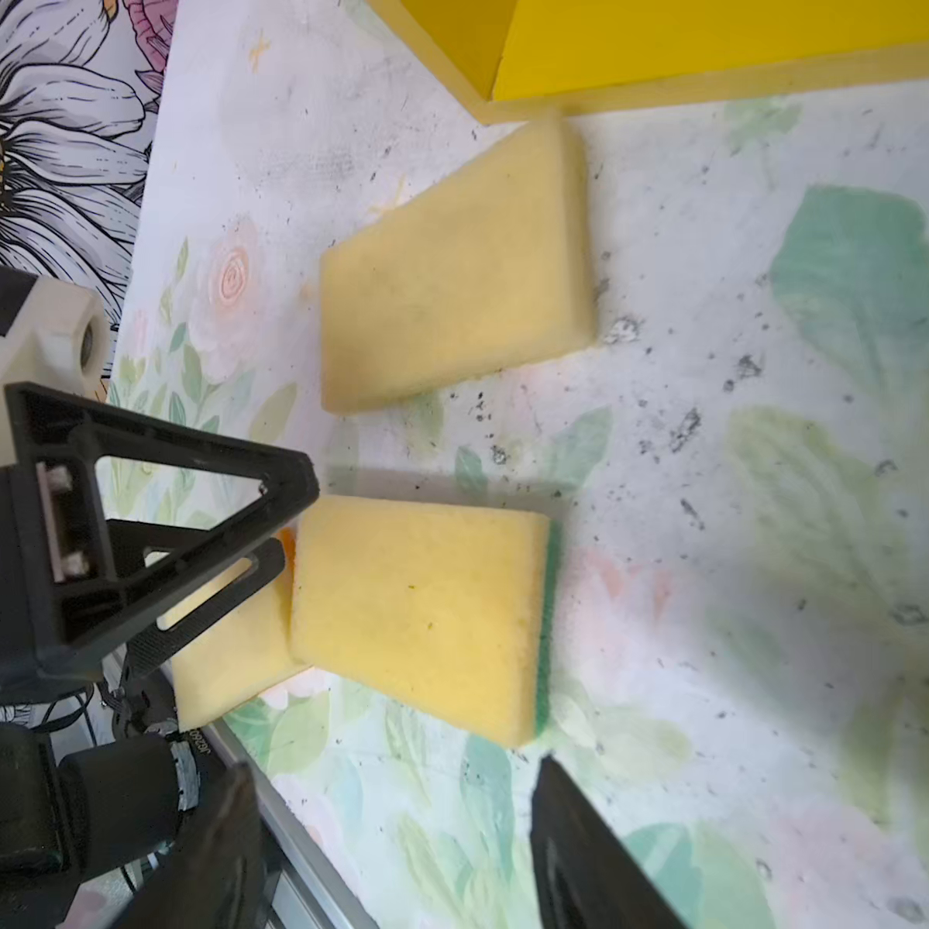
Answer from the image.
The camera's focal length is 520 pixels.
(1) How distant is the bright yellow sponge at pixel (234, 660) from the gripper fingertips?
A) 0.069 meters
B) 0.136 meters
C) 0.192 meters
D) 0.097 meters
Solution: C
